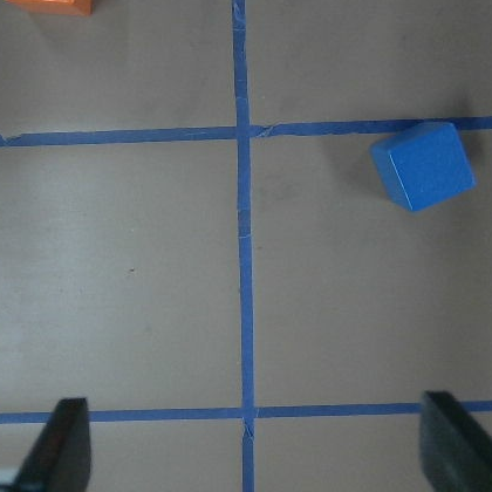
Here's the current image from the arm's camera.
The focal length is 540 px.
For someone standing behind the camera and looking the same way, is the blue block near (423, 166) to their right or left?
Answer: right
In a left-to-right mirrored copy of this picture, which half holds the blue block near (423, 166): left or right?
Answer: left
